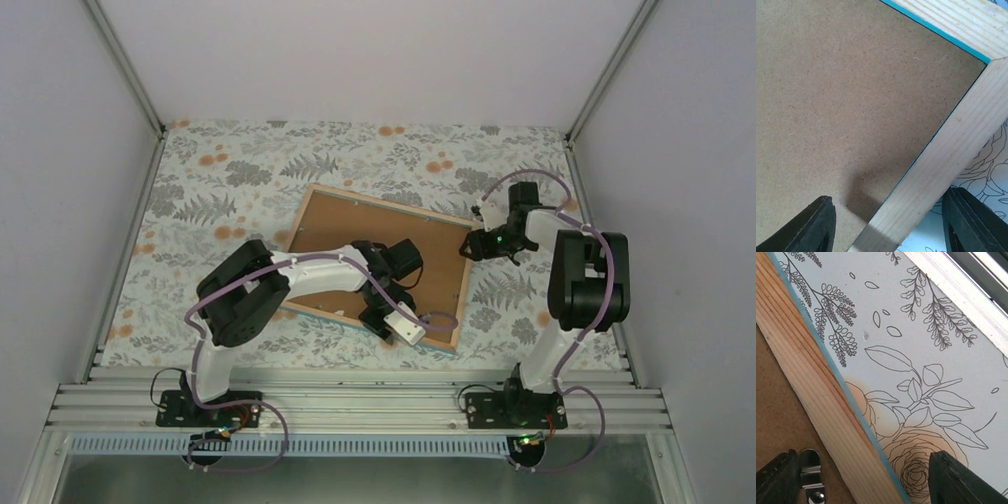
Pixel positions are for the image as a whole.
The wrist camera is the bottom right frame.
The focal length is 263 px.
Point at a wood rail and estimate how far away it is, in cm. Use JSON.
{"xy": [801, 366], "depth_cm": 10.6}
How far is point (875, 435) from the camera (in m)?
0.108
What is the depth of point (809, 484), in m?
0.103
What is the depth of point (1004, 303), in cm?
12.2
